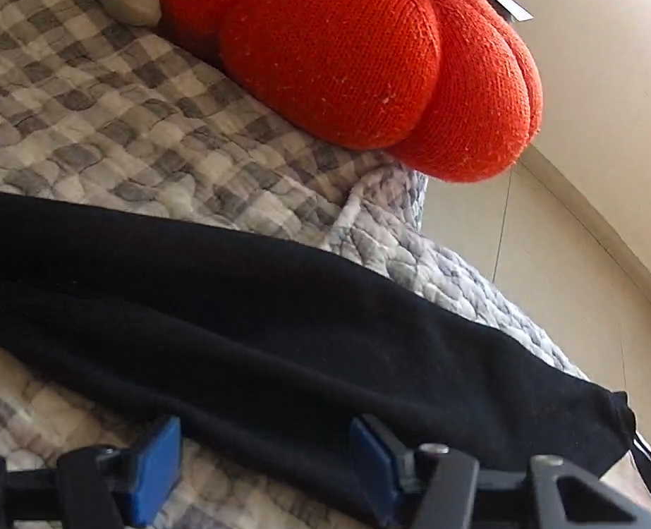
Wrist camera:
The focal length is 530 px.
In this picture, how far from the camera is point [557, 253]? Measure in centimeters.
163 cm
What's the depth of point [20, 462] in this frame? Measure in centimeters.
13 cm
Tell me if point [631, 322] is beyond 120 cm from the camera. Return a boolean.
true
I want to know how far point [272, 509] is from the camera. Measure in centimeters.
16 cm
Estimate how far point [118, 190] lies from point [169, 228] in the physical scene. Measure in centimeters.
7 cm
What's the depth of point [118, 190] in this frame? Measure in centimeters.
22 cm
